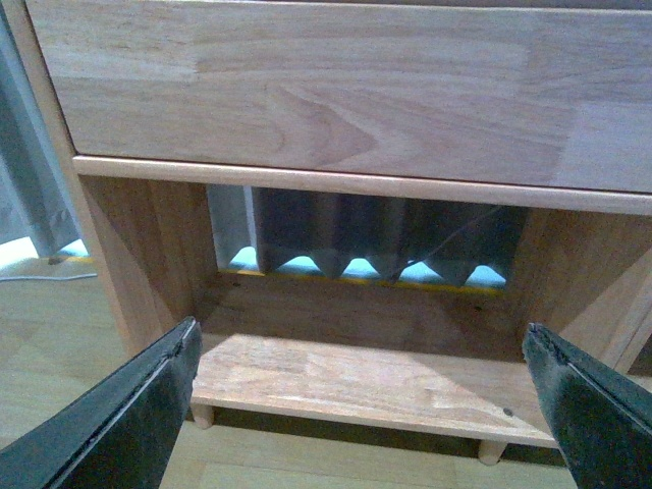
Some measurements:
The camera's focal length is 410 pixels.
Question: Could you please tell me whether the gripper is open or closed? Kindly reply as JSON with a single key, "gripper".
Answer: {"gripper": "open"}

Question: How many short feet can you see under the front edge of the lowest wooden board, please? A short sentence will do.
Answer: Two short feet are visible under the front edge.

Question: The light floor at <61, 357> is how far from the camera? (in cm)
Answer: 80.8

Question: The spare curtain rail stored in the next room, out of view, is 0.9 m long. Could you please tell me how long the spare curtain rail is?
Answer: The spare curtain rail is 0.9 m long.

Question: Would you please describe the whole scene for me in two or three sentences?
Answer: A wooden unit with a wide panel above an open lower compartment stands on a light floor. Behind it hangs a bluish-grey curtain with bright gaps along its bottom edge. Two dark gripper fingers reach in from the lower left and lower right.

